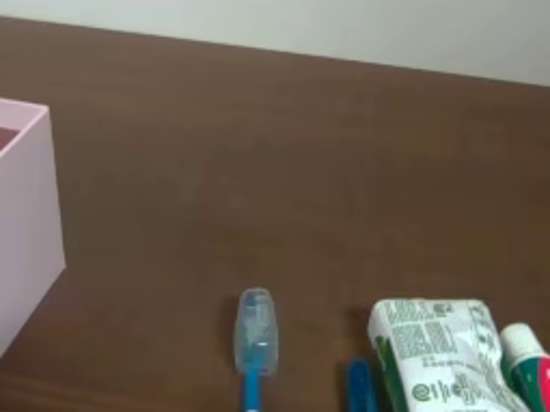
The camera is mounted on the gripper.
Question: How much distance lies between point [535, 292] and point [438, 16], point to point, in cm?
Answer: 28.9 cm

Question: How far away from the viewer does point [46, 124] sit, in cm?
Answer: 31.5 cm

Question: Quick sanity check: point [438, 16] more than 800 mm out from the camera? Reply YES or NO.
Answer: NO

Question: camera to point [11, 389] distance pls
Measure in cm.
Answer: 30.5 cm

